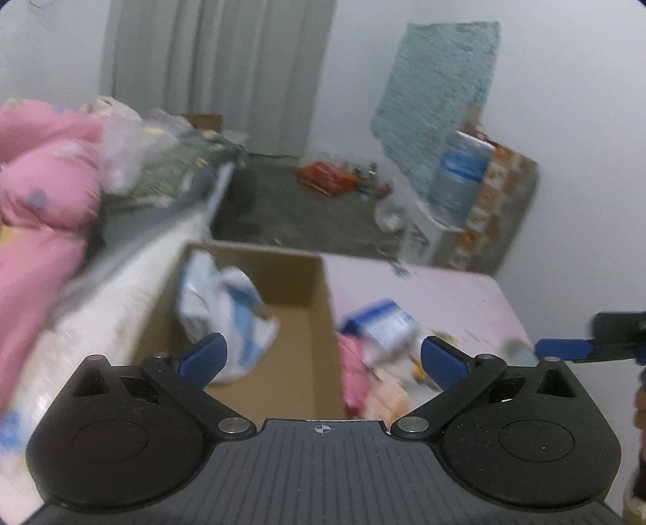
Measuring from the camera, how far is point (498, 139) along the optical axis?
1128 mm

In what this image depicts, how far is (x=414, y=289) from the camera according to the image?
610 millimetres

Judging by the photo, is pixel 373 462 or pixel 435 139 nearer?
pixel 373 462

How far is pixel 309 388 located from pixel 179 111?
2828 millimetres

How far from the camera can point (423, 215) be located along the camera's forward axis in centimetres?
133.1

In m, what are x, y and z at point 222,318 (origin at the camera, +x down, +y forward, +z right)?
(0.068, 0.391, -0.139)

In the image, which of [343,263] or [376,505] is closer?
[376,505]

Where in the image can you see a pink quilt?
(45, 210)

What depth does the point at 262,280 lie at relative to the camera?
459 mm

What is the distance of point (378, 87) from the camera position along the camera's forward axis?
2241 mm

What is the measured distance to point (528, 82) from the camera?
0.887m

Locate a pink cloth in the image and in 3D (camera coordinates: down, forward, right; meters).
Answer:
(355,376), at (0.138, 0.371, 0.039)

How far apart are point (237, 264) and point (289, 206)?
1.474 metres

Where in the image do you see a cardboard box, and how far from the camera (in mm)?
(307, 279), 465 mm

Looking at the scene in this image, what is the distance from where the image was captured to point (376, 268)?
25.50 inches

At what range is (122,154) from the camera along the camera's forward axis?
0.537m

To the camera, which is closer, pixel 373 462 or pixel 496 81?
pixel 373 462

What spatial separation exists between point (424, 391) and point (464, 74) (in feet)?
5.394

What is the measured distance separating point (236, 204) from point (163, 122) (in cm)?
105.1

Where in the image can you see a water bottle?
(460, 178)

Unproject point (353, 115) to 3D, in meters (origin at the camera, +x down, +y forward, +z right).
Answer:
(-1.323, 2.404, 0.247)
